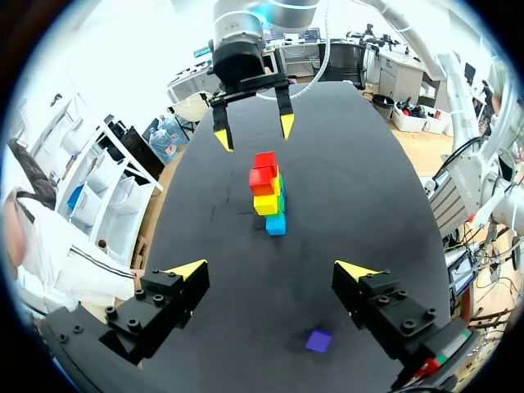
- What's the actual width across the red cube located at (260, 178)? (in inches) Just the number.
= 1.3
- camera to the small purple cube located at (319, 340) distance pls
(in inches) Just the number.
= 7.0
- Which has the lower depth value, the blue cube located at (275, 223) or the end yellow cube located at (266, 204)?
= end yellow cube
